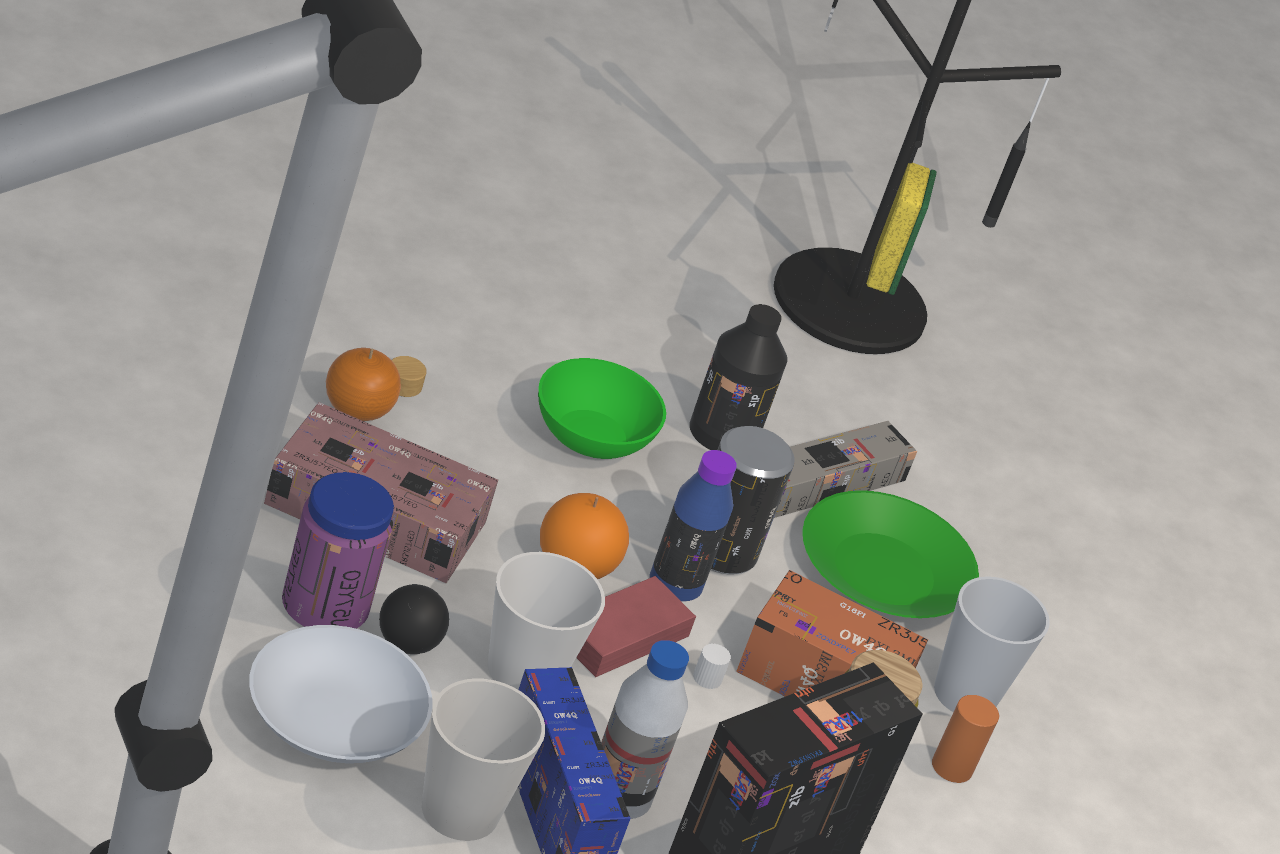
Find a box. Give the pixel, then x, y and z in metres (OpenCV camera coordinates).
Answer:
(409, 473), at (-0.195, 0.039, 2.455)

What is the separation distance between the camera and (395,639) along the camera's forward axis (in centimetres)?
233.5

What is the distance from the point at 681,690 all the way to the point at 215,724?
0.363 m

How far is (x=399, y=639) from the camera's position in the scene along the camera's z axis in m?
2.333

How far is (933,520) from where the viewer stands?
2.637 meters

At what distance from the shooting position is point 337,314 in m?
2.679

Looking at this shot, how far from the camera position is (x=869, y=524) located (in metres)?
2.630

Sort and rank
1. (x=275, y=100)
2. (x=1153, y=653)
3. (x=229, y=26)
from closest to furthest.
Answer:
1. (x=275, y=100)
2. (x=1153, y=653)
3. (x=229, y=26)

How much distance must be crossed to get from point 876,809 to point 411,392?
628 mm

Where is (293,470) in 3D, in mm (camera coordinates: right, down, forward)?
(-289, 36, 2425)

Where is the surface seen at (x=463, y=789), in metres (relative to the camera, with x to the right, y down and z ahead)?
(-0.132, 0.272, 2.178)

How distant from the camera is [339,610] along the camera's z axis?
7.659ft

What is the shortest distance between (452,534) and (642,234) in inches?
23.16

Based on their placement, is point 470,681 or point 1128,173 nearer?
point 470,681

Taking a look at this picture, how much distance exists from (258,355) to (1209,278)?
62.47 inches

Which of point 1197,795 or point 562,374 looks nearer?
point 1197,795

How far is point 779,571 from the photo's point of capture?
2561mm

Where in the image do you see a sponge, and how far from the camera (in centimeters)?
[901,228], 260.0 centimeters

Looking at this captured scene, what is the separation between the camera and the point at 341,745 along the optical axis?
226.2 centimetres
